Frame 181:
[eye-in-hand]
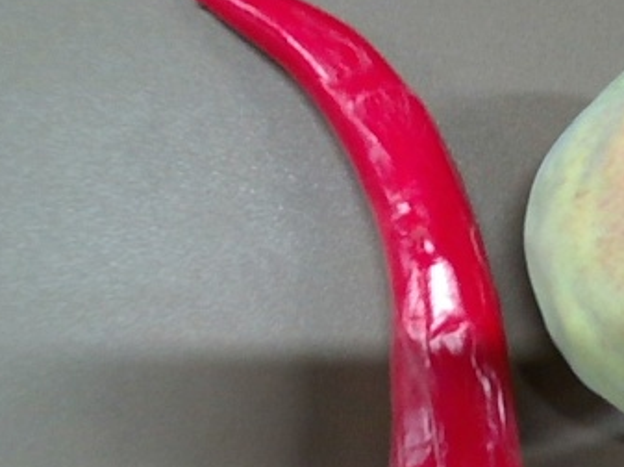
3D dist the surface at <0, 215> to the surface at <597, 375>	0.125 m.
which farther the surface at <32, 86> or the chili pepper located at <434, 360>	The surface at <32, 86>.
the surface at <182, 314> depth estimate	0.158 m.
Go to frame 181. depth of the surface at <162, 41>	0.165 m.
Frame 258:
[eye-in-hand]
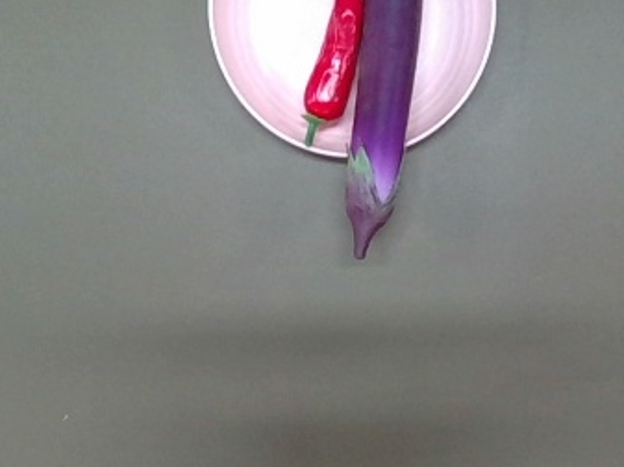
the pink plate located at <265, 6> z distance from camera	0.531 m.
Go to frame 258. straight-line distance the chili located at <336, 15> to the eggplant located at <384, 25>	0.042 m.
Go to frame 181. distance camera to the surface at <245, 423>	0.155 m.
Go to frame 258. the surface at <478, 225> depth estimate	0.529 m.
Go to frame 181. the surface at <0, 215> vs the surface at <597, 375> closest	The surface at <597, 375>.
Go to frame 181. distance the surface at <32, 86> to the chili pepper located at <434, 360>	0.103 m.
